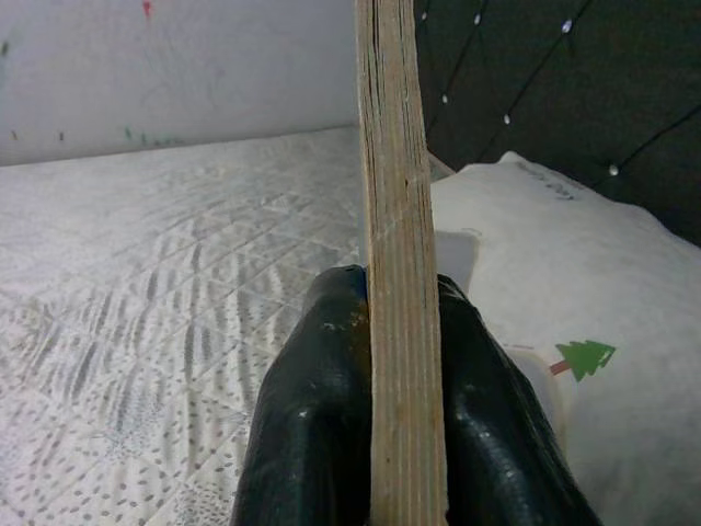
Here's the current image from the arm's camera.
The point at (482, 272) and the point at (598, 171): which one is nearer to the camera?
point at (482, 272)
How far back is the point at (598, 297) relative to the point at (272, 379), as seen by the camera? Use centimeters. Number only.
39.0
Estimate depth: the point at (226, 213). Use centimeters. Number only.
100.9
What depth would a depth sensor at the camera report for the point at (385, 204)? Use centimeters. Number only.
6.9
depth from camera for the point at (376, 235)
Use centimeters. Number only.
6.7
